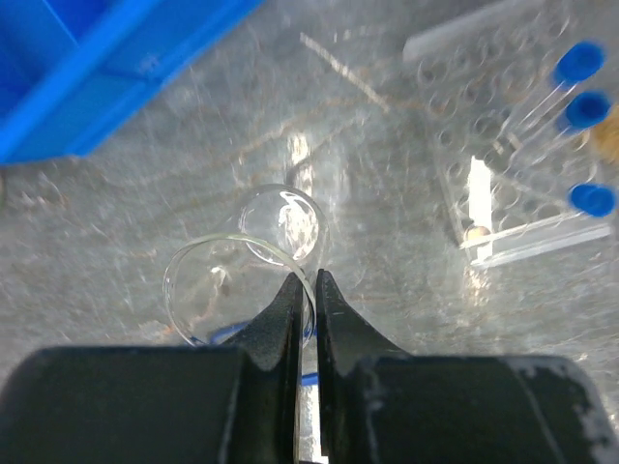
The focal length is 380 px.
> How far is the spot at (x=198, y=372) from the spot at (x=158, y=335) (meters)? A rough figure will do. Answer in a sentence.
The spot at (x=198, y=372) and the spot at (x=158, y=335) sit about 0.31 m from each other.
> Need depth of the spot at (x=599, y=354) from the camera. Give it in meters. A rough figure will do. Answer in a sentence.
From where the picture was taken, the spot at (x=599, y=354) is about 0.26 m away.
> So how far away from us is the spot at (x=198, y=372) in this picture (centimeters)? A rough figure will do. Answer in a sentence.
The spot at (x=198, y=372) sits 3 cm from the camera.
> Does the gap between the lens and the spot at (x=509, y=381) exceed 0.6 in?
Yes.
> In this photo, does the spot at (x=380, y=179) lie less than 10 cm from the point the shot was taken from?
No.
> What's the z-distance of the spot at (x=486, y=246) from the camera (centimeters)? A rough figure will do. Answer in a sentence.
The range from the camera to the spot at (x=486, y=246) is 25 cm.
